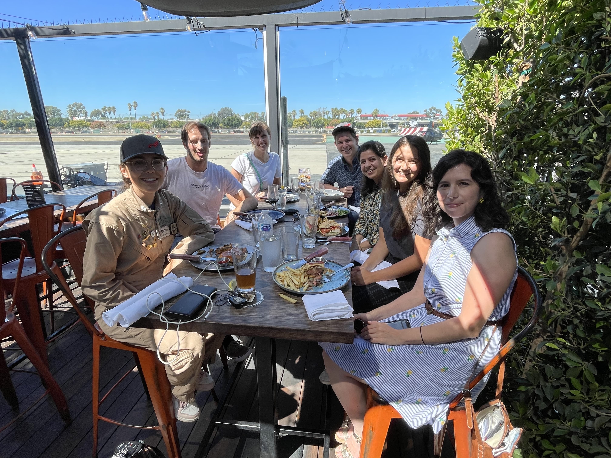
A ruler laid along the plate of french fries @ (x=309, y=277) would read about twenty-six centimetres.
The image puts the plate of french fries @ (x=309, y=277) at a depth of one hundred twenty-five centimetres.
